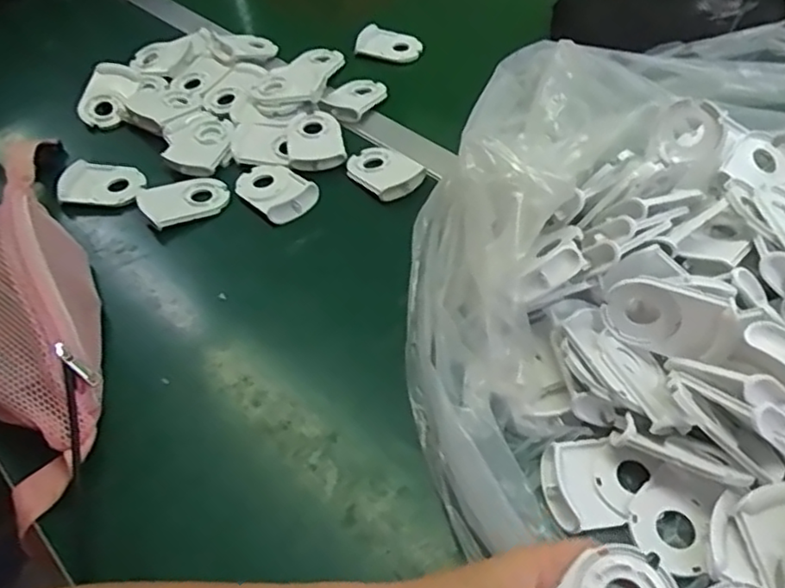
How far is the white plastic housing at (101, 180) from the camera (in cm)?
64.6
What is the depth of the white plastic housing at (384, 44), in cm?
82.3
